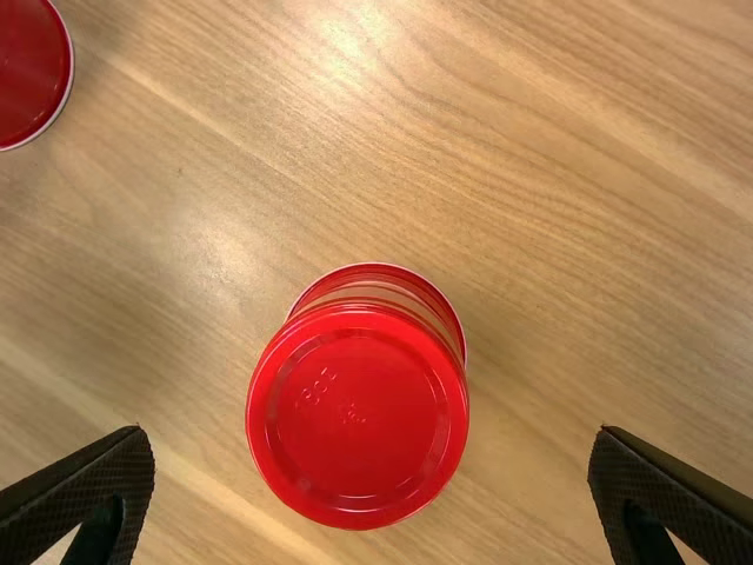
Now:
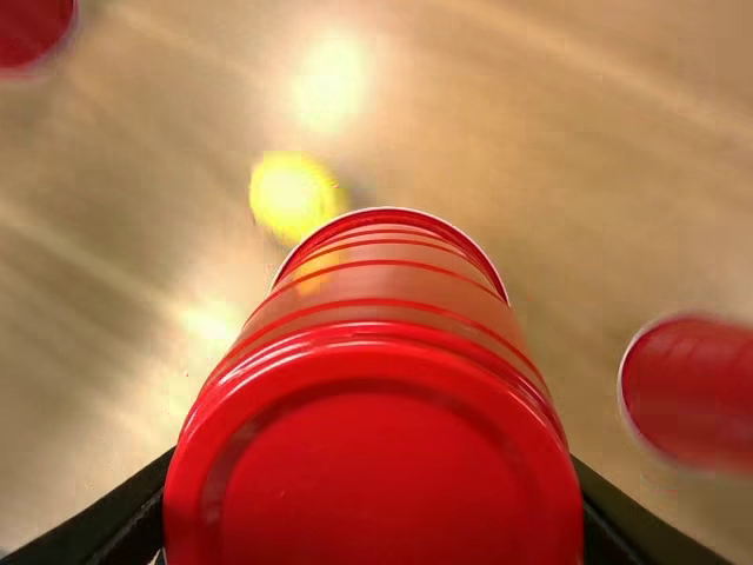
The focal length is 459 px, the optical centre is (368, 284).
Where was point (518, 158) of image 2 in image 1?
[630, 324]
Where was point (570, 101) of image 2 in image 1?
[706, 254]
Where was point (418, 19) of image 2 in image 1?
[521, 119]
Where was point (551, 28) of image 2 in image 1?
[696, 150]
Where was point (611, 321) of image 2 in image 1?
hidden
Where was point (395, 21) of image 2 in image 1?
[491, 119]
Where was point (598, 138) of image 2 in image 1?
[736, 307]
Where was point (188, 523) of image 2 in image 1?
on the gripper
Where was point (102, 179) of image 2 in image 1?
[99, 297]
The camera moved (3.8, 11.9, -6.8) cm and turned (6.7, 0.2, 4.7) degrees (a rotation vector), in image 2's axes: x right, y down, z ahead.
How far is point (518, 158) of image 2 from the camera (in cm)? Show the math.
Match in image 1: (630, 324)
Lens distortion: small
Without the rotation = (630, 324) rotated by (-6.7, -0.2, -4.7) degrees = (636, 357)
Shift in y = 357 − 158 = 199 px
Pixels from centre = 357 − 284 = 73 px
Depth = (focal length × move down − pixels from centre × move ahead) ÷ shift = (459 × 11.9 − 73 × (-6.8)) ÷ 199 = (5462.1 − (-496.4)) ÷ 199 = 5958.5 ÷ 199 = 29.9 cm
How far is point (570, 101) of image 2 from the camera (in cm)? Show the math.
Match in image 1: (706, 254)
Lens distortion: small
Without the rotation = (706, 254) rotated by (-6.7, -0.2, -4.7) degrees = (701, 280)
Shift in y = 280 − 101 = 179 px
Pixels from centre = 280 − 284 = -4 px
Depth = (focal length × move down − pixels from centre × move ahead) ÷ shift = (459 × 11.9 − (-4) × (-6.8)) ÷ 179 = (5462.1 − 27.2) ÷ 179 = 5434.9 ÷ 179 = 30.4 cm
